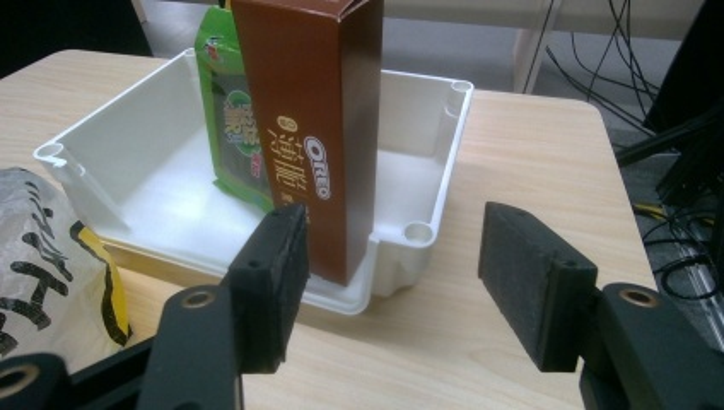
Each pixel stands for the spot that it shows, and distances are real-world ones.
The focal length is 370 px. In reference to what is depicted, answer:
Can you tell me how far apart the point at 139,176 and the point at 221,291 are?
13.26 inches

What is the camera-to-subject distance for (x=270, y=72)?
0.17 meters

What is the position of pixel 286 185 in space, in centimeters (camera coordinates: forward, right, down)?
(22.0, -4.5, -1.2)

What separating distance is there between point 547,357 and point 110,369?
8.1 cm

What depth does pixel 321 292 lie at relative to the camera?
0.880 feet

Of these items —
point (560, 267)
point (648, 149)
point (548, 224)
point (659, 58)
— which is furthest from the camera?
point (659, 58)

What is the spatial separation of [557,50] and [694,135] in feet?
3.76

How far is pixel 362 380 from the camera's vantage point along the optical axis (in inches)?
9.02

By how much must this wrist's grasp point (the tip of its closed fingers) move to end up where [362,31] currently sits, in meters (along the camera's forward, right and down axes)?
(0.048, -0.008, -0.082)

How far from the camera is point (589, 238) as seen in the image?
0.30 meters

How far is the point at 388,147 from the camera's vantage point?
1.252 ft

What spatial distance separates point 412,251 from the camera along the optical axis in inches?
7.93

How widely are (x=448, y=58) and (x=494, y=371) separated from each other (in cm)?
198.1

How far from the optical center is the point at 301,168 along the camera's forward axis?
20.4 centimetres

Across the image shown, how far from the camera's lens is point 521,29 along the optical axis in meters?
1.80

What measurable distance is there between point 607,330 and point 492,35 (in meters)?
2.42

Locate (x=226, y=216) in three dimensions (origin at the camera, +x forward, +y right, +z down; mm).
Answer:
(325, -119, 9)

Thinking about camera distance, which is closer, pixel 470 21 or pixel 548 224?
pixel 548 224

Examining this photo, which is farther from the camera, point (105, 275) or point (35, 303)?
point (105, 275)

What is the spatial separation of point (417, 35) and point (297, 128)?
7.334 feet

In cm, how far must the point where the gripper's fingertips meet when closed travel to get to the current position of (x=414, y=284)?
16.8

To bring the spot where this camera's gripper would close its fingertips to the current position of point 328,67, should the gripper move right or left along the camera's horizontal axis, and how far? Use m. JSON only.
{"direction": "left", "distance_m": 0.023}

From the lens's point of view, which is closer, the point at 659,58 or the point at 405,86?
the point at 405,86

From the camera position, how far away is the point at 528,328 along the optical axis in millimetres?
79

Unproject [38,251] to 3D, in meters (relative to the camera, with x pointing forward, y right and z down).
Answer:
(0.168, -0.148, 0.021)

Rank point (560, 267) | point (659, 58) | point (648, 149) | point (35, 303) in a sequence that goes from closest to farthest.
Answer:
point (560, 267)
point (35, 303)
point (648, 149)
point (659, 58)

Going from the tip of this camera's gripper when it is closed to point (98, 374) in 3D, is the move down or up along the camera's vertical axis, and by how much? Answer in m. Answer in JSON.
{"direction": "down", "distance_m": 0.021}
